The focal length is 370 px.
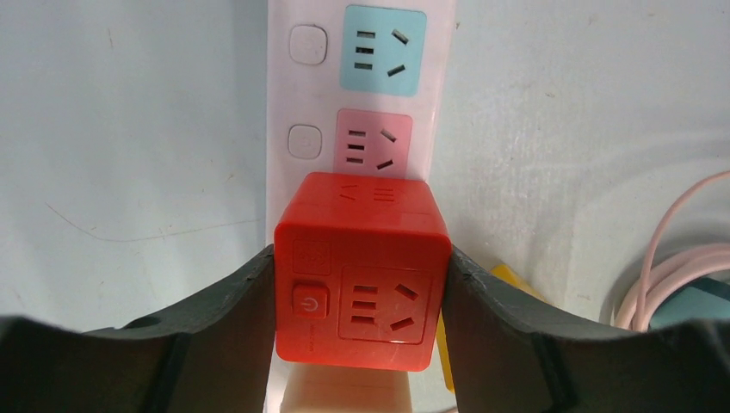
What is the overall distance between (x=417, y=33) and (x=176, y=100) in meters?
0.13

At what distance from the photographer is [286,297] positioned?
0.12 meters

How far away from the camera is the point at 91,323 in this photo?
0.816 feet

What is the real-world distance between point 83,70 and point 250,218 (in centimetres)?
11.5

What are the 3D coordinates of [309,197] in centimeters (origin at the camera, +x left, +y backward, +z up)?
(2.2, -14.0, 0.4)

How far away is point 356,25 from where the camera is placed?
15.1cm

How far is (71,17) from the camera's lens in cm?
18.4

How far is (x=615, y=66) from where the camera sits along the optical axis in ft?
0.60

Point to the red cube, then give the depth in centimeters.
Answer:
(361, 271), 12.1 centimeters

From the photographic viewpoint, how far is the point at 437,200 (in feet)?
0.69

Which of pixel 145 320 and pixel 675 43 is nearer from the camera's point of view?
pixel 145 320

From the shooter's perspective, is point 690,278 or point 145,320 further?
point 690,278

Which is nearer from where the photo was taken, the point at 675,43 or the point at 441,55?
the point at 441,55

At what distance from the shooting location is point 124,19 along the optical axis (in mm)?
183

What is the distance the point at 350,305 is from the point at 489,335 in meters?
0.05

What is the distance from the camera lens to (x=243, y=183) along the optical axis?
21.0 centimetres

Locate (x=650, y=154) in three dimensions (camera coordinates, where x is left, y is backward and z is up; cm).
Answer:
(-15.1, -19.6, 2.8)

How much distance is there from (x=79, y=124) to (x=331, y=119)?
0.15 metres

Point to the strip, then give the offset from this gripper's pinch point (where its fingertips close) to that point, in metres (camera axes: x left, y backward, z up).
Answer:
(296,86), offset (0.029, -0.011, 0.071)
